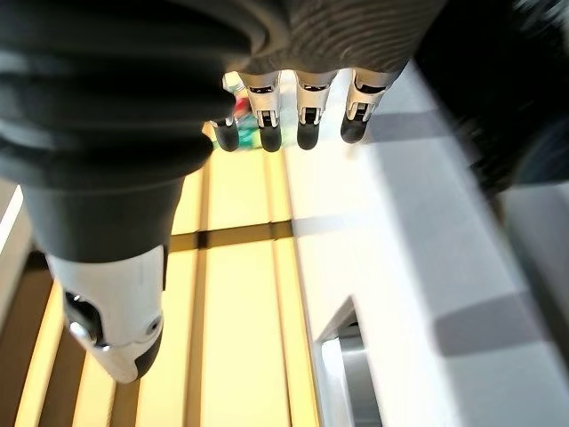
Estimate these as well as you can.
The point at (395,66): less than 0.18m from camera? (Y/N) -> Y
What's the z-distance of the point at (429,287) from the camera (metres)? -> 0.096m
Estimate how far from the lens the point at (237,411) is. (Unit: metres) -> 0.446m
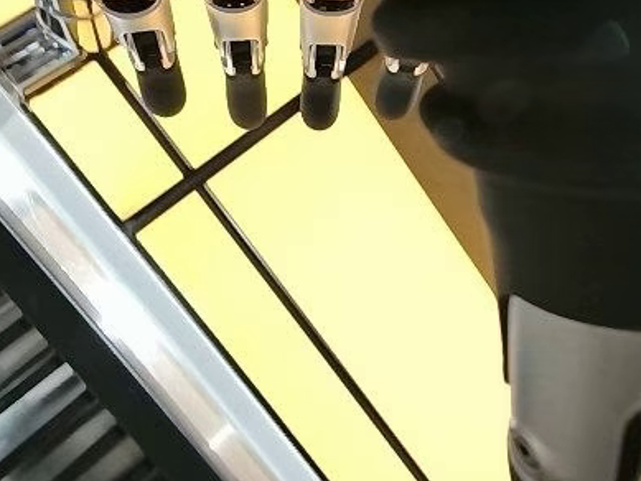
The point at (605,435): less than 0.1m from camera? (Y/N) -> Y
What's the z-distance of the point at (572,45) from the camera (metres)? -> 0.048m
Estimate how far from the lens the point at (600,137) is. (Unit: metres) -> 0.050m
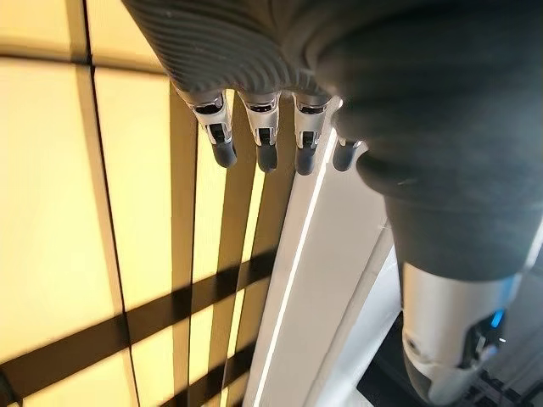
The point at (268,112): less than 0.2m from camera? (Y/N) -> Y
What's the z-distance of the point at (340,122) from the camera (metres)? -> 0.067m
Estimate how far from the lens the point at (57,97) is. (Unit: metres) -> 0.216m
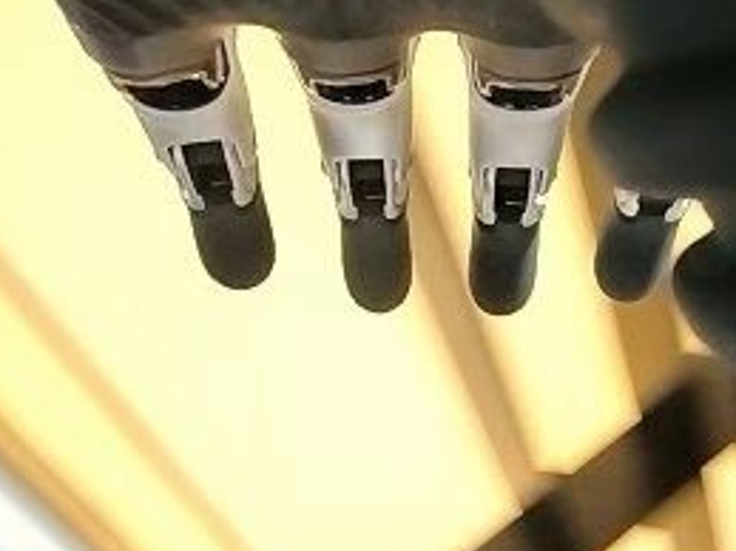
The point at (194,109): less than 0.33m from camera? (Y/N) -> Y
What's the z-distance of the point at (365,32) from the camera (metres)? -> 0.105m
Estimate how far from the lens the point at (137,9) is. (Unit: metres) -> 0.106m
